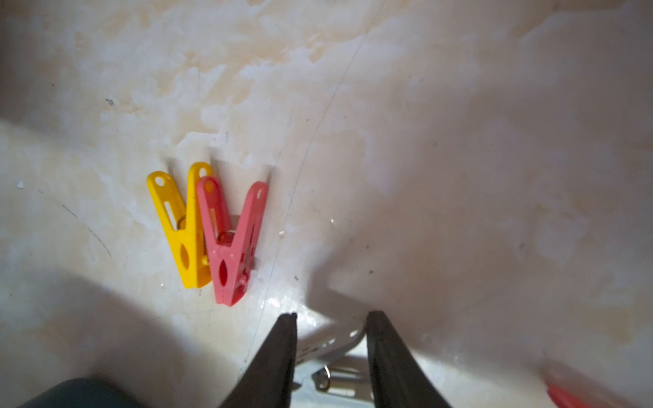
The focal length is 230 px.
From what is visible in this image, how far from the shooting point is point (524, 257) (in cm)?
8.3

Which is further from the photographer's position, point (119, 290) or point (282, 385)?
point (119, 290)

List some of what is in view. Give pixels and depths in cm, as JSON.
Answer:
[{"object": "grey clothespin", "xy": [335, 340], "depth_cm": 10.5}, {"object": "floor", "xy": [460, 177], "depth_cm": 8.6}]

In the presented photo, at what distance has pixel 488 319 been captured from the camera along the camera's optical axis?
88 millimetres

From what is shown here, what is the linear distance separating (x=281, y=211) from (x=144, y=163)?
0.273 feet

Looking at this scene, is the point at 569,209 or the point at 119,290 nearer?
the point at 569,209

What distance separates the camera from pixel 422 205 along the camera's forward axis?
0.295ft

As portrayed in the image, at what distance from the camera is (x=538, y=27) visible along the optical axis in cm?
7.5

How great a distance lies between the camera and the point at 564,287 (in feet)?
0.27

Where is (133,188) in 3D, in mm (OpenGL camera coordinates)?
(-109, 7, -127)

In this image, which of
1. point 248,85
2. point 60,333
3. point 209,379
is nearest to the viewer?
point 248,85

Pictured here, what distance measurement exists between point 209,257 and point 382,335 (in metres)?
0.08

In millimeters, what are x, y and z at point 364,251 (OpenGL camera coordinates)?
(16, -20, -98)

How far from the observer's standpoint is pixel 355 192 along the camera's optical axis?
9.6cm

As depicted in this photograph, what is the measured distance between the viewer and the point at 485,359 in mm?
90

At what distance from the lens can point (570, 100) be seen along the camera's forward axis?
0.07 meters

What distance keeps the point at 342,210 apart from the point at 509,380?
0.293 feet

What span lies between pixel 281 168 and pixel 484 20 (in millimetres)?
90
